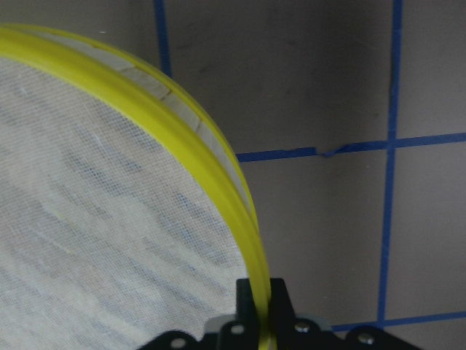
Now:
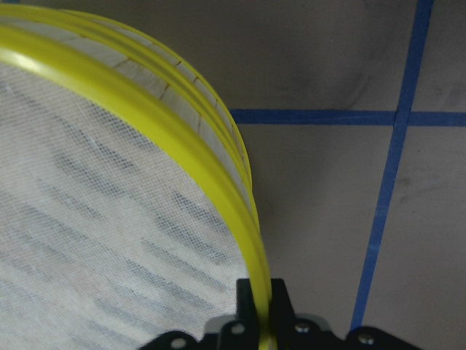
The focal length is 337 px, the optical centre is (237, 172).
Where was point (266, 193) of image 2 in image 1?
hidden
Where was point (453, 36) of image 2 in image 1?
hidden
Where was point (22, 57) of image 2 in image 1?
moved
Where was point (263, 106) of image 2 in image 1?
hidden
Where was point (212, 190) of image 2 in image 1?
moved
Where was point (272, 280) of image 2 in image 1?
on the gripper
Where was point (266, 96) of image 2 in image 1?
hidden
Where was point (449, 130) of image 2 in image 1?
hidden
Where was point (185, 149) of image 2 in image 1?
moved
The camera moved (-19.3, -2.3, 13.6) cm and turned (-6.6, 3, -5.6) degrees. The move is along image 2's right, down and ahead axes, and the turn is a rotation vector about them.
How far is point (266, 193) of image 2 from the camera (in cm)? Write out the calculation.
Same point in image 1: hidden, so can't triangulate
Estimated depth: about 24.3 cm
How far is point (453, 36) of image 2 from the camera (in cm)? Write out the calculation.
Same point in image 1: hidden, so can't triangulate
Estimated depth: about 20.8 cm
